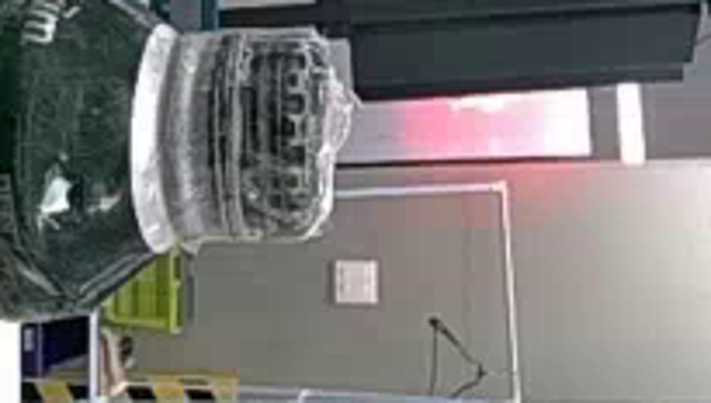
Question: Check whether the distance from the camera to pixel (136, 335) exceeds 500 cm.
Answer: No

